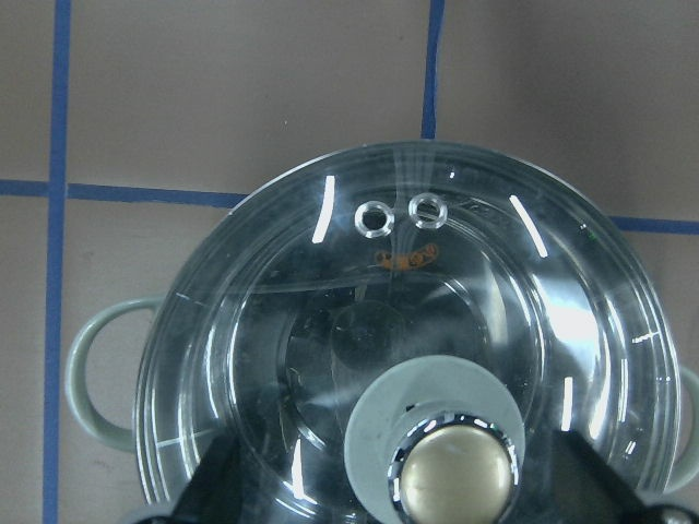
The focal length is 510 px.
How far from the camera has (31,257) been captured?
0.330m

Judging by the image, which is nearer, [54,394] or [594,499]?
[594,499]

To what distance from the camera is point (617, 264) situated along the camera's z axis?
9.16 inches

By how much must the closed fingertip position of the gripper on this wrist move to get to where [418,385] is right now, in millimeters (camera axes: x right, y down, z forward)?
(12, -12, 29)

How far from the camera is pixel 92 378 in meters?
0.339

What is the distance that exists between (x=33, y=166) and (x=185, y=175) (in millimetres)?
97

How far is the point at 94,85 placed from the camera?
32.7 centimetres

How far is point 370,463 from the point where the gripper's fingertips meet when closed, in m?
0.032

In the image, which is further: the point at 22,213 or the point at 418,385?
the point at 22,213

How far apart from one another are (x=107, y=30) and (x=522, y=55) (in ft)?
0.912

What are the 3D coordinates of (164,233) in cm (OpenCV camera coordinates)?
(-12.7, -1.9, 33.7)

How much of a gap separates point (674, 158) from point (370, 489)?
1.081 ft

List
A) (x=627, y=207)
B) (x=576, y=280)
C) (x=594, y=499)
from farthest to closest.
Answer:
1. (x=627, y=207)
2. (x=576, y=280)
3. (x=594, y=499)

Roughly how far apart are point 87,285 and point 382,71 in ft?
0.801

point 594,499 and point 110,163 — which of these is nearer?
point 594,499

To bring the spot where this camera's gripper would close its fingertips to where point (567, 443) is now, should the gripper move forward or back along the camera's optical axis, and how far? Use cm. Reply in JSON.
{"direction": "back", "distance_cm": 2.6}

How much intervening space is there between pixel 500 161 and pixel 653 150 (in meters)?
0.211

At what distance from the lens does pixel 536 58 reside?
35.2 cm

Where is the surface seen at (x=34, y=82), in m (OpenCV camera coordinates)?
(-0.206, -0.115, 0.324)

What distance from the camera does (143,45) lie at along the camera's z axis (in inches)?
12.94

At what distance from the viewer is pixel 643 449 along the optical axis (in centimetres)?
23.5

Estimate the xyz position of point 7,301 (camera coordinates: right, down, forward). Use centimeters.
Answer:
(-22.8, 2.7, 33.0)

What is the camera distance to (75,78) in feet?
1.070

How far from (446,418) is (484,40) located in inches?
10.96

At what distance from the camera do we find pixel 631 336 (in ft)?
0.782

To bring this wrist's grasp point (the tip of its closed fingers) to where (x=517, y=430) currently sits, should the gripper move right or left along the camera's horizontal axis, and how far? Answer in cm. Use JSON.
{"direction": "right", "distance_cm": 5.0}

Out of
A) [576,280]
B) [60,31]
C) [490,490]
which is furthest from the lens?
[60,31]
